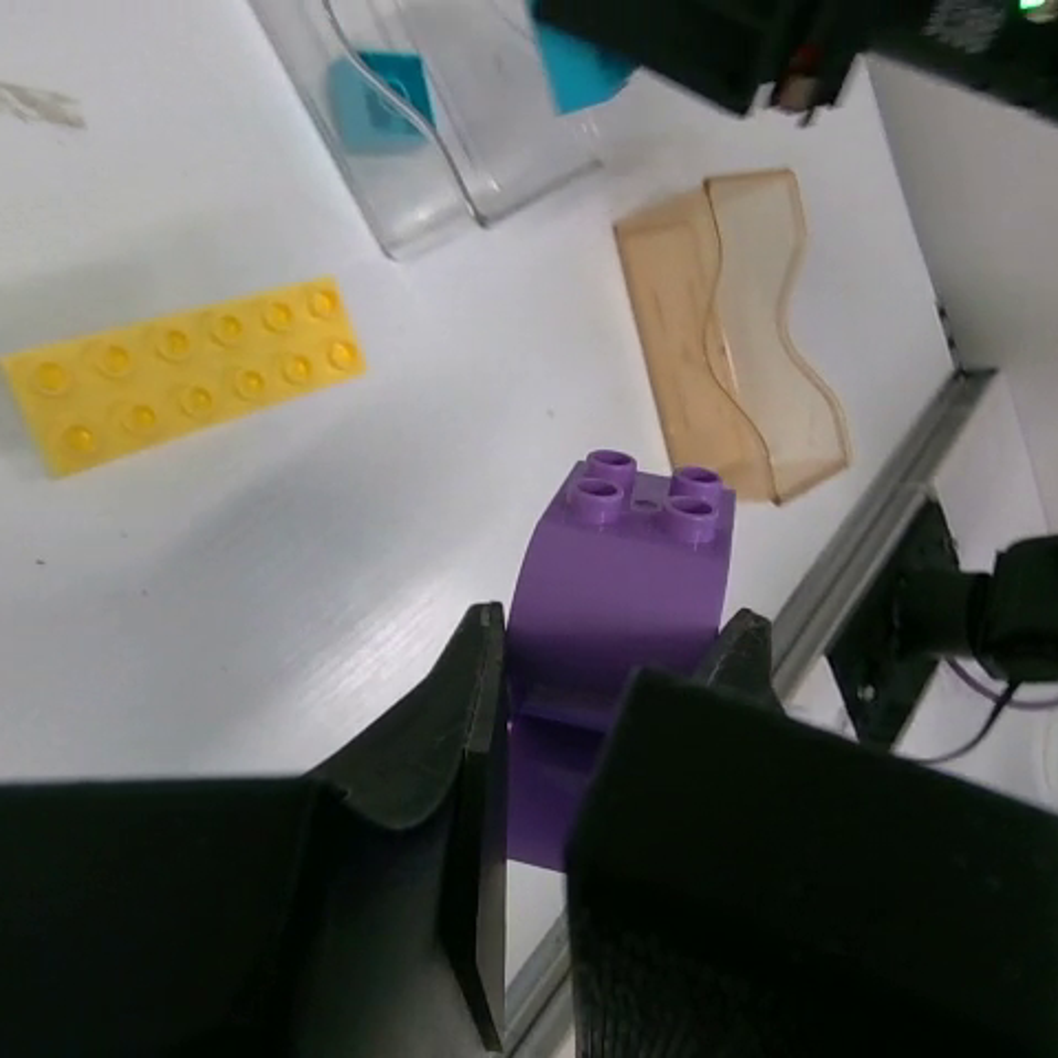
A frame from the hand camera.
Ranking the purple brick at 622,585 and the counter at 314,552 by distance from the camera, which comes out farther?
counter

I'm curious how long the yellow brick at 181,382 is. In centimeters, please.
9.4

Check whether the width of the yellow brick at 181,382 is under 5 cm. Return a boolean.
true

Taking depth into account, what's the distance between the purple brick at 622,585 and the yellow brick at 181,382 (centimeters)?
15.9

